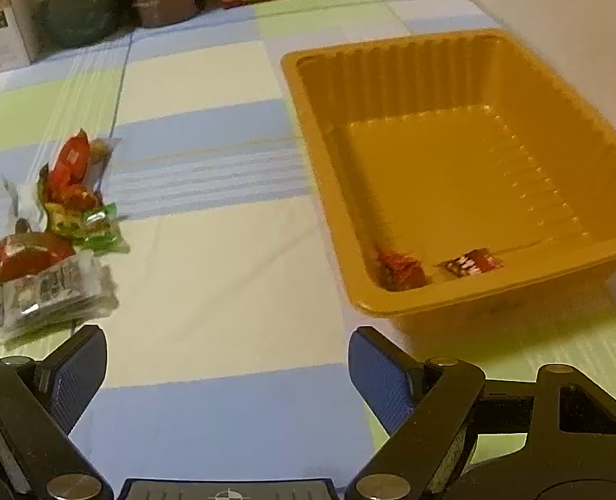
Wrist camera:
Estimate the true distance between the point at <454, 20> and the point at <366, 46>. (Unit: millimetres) 245 millimeters
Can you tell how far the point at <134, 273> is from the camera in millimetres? 353 millimeters
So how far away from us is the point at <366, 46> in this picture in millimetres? 422 millimeters
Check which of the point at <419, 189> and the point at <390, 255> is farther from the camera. the point at <419, 189>
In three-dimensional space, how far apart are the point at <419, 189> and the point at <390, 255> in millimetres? 91 millimeters
